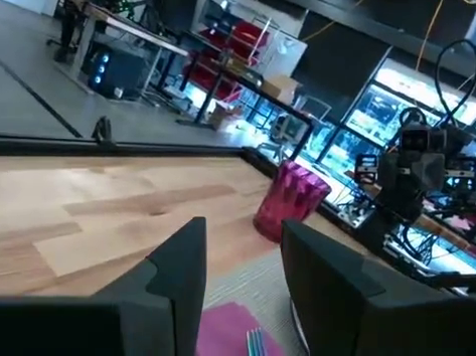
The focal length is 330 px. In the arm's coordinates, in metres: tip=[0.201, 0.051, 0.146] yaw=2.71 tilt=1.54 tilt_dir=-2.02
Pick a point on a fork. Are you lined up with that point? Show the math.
Fork: pixel (255, 334)
Where the gripper would land if it went straight down: below the image
Gap right in the image ≈ 0.116 m
Gap up in the image ≈ 0.142 m
Image right, in the arm's axes = (cos(yaw), sin(yaw)) = (cos(2.71), sin(2.71)) = (-0.908, 0.418)
Image up, in the arm's axes = (-sin(yaw), cos(yaw)) = (-0.418, -0.908)
Move = gap right × image right + gap up × image up = 0.116 × (-0.908, 0.418) + 0.142 × (-0.418, -0.908) = (-0.165, -0.080) m
New position = tip + move = (0.201, 0.051) + (-0.165, -0.080) = (0.036, -0.029) m
Distance to move = √((-0.165)² + (-0.080)²) = 0.183 m
Lined up (within 0.02 m)? 0.183 ≥ 0.02, so no
